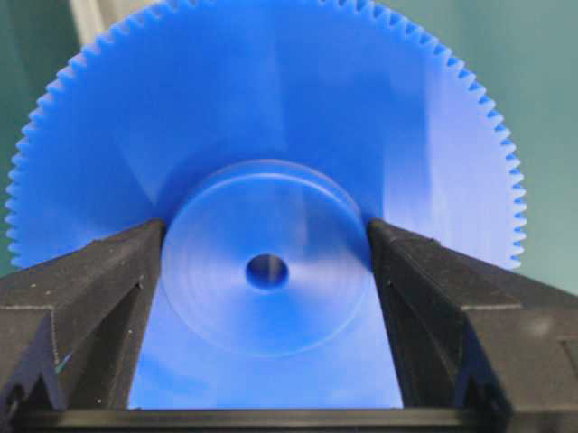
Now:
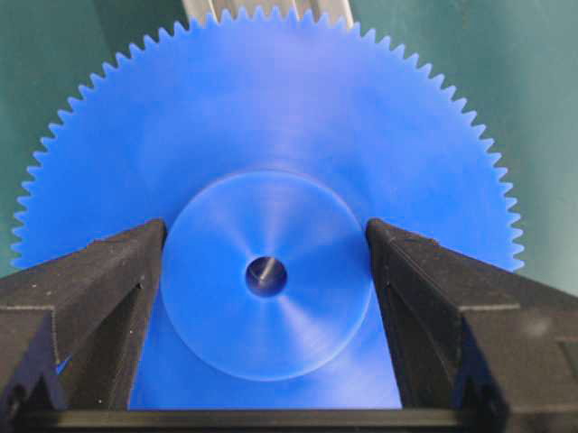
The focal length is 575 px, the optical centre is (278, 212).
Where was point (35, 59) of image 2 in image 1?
out of view
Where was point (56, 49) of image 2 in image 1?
out of view
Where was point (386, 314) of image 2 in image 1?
on the gripper
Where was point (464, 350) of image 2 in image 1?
on the gripper
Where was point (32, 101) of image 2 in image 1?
out of view
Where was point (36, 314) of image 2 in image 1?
on the gripper
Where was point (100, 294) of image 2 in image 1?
on the gripper
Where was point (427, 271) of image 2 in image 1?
on the gripper
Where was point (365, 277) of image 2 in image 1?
moved
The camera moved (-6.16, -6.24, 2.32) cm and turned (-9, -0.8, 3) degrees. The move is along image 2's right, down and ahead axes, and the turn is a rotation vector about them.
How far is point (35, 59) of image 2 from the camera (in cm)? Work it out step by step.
Same point in image 1: out of view, so can't triangulate
Depth by eye: about 25.6 cm
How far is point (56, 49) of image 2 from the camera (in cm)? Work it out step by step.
Same point in image 1: out of view, so can't triangulate
Depth by eye: about 25.5 cm
